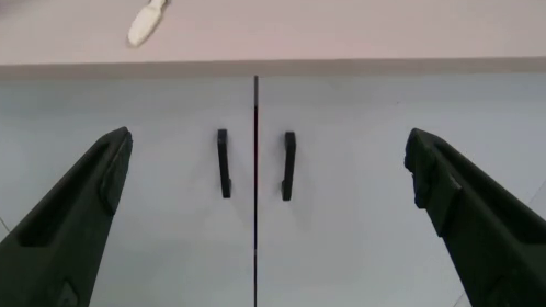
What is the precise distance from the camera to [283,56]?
35.4cm

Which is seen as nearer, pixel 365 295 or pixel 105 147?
pixel 105 147

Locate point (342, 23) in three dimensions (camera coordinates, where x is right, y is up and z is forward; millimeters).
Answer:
(81, 154, 424)

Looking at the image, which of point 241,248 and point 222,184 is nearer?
point 222,184

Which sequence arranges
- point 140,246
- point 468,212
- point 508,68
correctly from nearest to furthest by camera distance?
1. point 468,212
2. point 508,68
3. point 140,246

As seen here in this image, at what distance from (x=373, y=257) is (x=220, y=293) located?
28.7 cm

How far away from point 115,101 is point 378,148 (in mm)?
309

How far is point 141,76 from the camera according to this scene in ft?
1.138

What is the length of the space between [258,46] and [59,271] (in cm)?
33.0

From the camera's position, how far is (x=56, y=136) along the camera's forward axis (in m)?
0.404

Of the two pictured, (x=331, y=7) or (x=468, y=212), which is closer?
(x=468, y=212)

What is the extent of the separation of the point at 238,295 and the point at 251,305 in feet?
0.162

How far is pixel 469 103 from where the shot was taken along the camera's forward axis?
40.4 cm

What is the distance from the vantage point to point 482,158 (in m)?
0.460

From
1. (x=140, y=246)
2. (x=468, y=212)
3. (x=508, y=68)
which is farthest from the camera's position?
(x=140, y=246)

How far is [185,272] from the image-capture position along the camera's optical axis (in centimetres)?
61.3

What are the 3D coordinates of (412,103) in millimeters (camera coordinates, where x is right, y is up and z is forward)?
(151, 54, 399)

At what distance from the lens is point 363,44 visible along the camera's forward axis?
1.252 feet

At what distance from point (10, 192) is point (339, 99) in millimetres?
462

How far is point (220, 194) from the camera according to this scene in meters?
0.478

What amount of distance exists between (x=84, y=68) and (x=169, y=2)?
193mm

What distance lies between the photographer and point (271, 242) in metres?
0.560

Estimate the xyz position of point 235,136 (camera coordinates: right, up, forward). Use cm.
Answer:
(-4.5, 1.9, 41.3)
